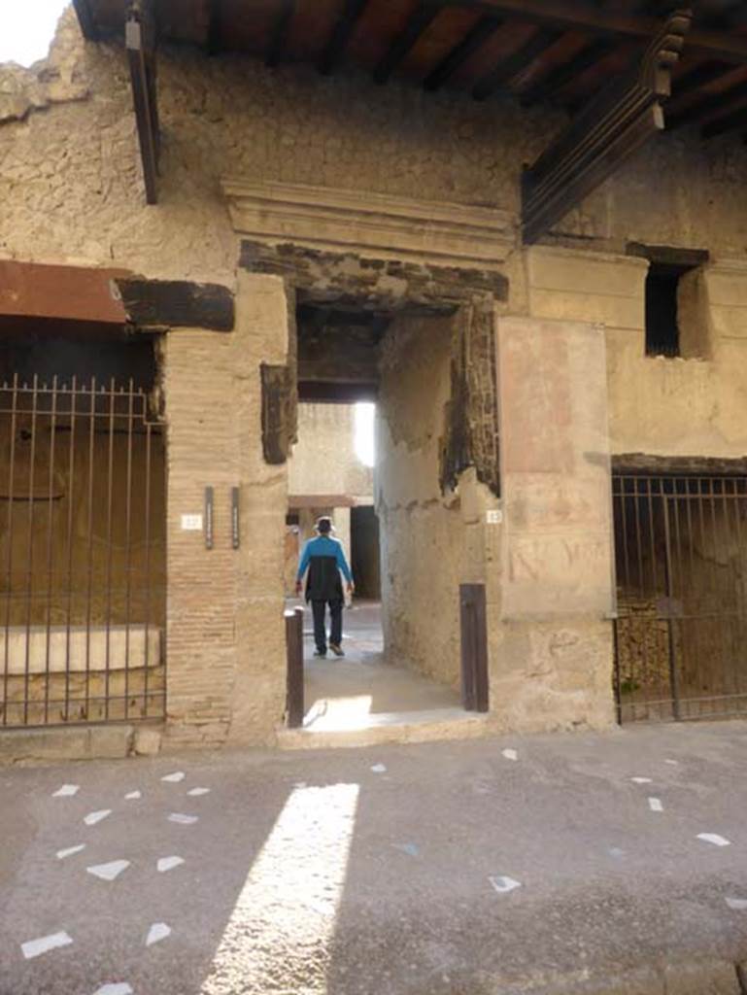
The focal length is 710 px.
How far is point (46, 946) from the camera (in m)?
2.451
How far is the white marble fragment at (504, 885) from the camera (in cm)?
289.3
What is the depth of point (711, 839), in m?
3.396
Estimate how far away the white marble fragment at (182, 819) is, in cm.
367.4
